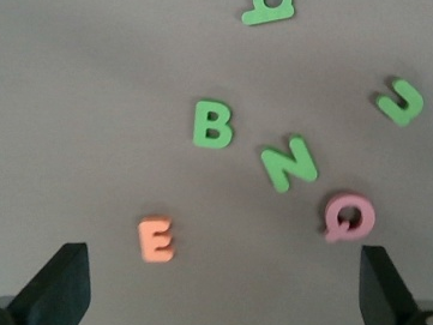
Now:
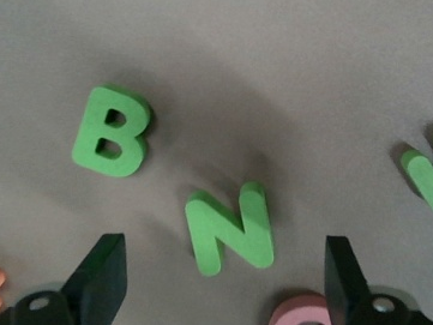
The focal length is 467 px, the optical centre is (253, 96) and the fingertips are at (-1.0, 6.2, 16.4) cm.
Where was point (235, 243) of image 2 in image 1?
[293, 170]
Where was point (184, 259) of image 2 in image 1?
[266, 186]
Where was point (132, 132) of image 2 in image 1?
[223, 121]
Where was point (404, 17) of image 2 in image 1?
[356, 22]
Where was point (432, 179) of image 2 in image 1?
[394, 108]
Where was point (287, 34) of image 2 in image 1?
[293, 47]
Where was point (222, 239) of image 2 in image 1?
[285, 169]
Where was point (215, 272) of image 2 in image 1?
[286, 190]
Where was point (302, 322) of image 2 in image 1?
[343, 206]
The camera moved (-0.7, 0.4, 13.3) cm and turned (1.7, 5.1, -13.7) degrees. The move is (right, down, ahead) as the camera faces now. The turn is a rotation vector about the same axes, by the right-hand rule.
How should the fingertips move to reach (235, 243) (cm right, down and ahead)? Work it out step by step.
Match in image 1: (293, 170)
Lens distortion: small
Corrected for the turn = (293, 170) rotated by (-1.7, -5.1, 13.7) degrees = (231, 186)
Shift in y = 186 - 243 = -57 px
Pixels from centre = 186 - 96 = 90 px
Depth = (focal length · move down - pixels from centre · move ahead) / shift = (467 · 0.4 - 90 · 13.3) / (-57) = (186.8 - 1197) / (-57) = -1010.2 / (-57) = 17.7 cm
Right of the camera = (x - centre x) · depth / focal length = (235 - 253) · 17.7 / 467 = -0.7 cm
Down from the camera = (y - centre y) · depth / focal length = (243 - 96) · 17.7 / 467 = 5.6 cm
From the fingertips = (right, down, depth) - fingertips = (-0.7, 5.6, 17.7) - (-1.0, 6.2, 16.4) = (0.3, -0.6, 1.3) cm
Between the fingers? maybe
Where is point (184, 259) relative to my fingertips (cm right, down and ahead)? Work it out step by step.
Match in image 1: (266, 186)
Lens distortion: small
Corrected for the turn = (266, 186) rotated by (-1.7, -5.1, 13.7) degrees = (201, 196)
Shift in y = 196 - 259 = -63 px
Pixels from centre = 196 - 96 = 100 px
Depth = (focal length · move down - pixels from centre · move ahead) / shift = (467 · 0.4 - 100 · 13.3) / (-63) = (186.8 - 1330) / (-63) = -1143.2 / (-63) = 18.1 cm
Right of the camera = (x - centre x) · depth / focal length = (184 - 253) · 18.1 / 467 = -2.7 cm
Down from the camera = (y - centre y) · depth / focal length = (259 - 96) · 18.1 / 467 = 6.3 cm
From the fingertips = (right, down, depth) - fingertips = (-2.7, 6.3, 18.1) - (-1.0, 6.2, 16.4) = (-1.7, 0.1, 1.7) cm
Between the fingers? no
